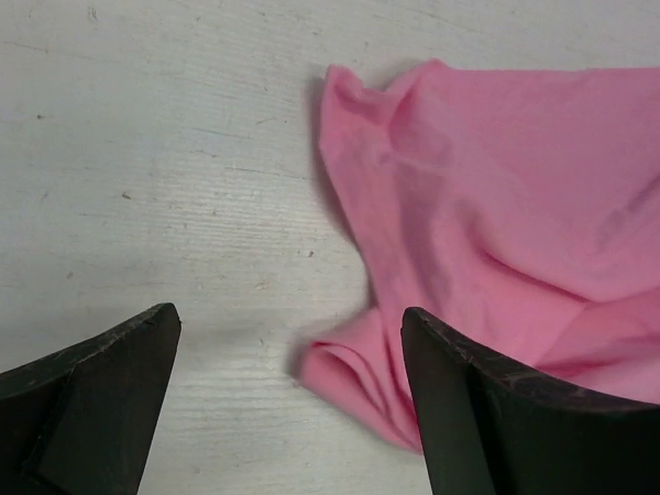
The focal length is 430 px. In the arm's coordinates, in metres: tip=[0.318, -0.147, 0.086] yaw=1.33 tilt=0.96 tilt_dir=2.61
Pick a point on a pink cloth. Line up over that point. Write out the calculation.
Pink cloth: pixel (501, 193)
Where the gripper would land: (238, 303)
Offset right in the picture ≈ 0.159 m
Offset up in the picture ≈ 0.065 m
Picture right, in the arm's axes = (cos(yaw), sin(yaw)) = (cos(1.33), sin(1.33)) = (0.238, 0.971)
Picture up, in the arm's axes = (-sin(yaw), cos(yaw)) = (-0.971, 0.238)
Move = offset right × picture right + offset up × picture up = 0.159 × (0.238, 0.971) + 0.065 × (-0.971, 0.238) = (-0.025, 0.170) m
Target = tip + move = (0.318, -0.147) + (-0.025, 0.170) = (0.293, 0.023) m
Length of the move = √((-0.025)² + 0.170²) = 0.172 m
Lined up before the move (within 0.02 m)? 0.172 ≥ 0.02, so no
